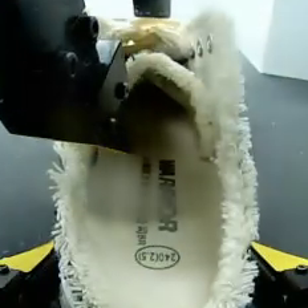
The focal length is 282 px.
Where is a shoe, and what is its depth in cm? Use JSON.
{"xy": [150, 213], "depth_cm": 12.1}
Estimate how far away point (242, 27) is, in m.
0.43
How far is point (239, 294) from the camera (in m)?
0.07
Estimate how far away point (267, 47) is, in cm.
33.7
